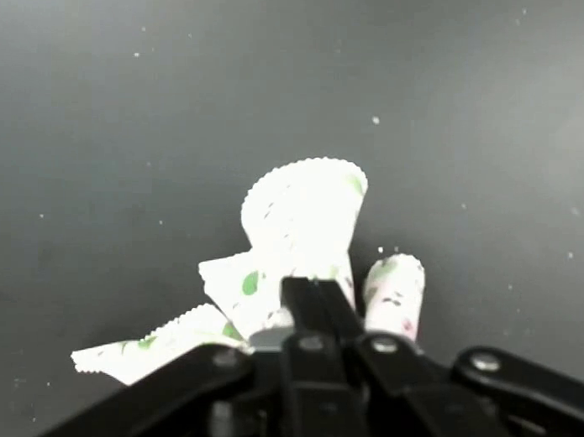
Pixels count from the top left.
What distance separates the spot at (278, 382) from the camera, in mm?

123 mm

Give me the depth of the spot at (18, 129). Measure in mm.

312 mm

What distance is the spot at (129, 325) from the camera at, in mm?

301 mm

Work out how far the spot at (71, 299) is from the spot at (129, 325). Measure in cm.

3.5 cm

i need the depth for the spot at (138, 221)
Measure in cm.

30.3 cm

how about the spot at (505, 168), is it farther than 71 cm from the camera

no

